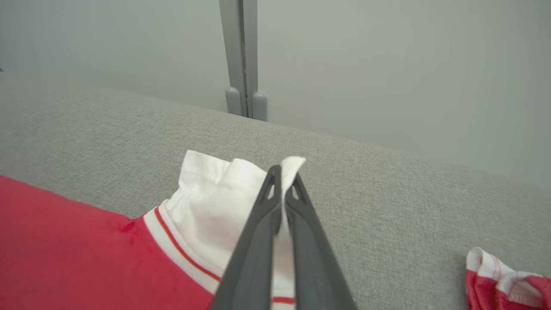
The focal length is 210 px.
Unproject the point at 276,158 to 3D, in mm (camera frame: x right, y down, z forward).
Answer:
(0, 4, 233)

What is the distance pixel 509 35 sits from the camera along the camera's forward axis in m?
0.341

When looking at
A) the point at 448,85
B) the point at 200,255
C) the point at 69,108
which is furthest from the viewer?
the point at 448,85

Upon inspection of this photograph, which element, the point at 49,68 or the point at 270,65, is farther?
the point at 49,68

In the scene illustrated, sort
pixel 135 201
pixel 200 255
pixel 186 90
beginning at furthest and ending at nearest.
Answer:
pixel 186 90, pixel 135 201, pixel 200 255

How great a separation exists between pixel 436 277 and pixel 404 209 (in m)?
0.060

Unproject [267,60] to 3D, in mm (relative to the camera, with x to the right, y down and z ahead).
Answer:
(-21, -215, 484)

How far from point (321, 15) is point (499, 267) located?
0.431 meters

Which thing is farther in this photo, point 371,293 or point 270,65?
point 270,65

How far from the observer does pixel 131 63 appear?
555 mm

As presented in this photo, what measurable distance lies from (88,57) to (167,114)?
520 mm

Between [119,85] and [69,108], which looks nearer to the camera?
[69,108]

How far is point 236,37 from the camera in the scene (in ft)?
1.514

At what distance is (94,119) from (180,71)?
0.338m

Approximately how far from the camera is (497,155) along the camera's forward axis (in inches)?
19.65

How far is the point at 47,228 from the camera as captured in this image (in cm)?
14.6

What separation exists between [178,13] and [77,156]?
38.2 centimetres

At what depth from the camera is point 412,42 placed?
38.9 centimetres

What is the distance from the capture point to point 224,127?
0.881ft

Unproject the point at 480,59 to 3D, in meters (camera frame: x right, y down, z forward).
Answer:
(0.375, -0.176, 0.379)

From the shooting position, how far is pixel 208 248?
0.141 metres

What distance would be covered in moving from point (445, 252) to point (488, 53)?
40.8 cm

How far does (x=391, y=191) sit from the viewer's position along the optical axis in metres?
0.215
